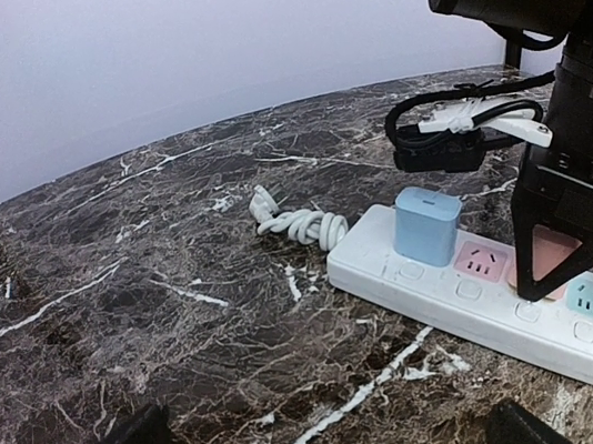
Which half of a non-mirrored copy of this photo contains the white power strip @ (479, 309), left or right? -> Right
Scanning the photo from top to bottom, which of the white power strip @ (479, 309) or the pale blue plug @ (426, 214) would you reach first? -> The pale blue plug
